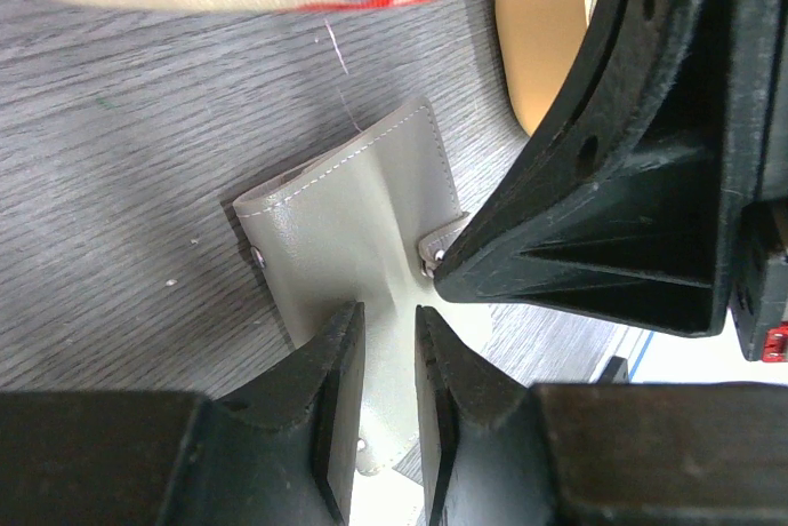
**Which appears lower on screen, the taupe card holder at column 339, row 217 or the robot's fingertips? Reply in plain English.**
In the photo, the robot's fingertips appear lower than the taupe card holder at column 339, row 217.

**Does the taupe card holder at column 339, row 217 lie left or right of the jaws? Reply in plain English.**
I'm going with left.

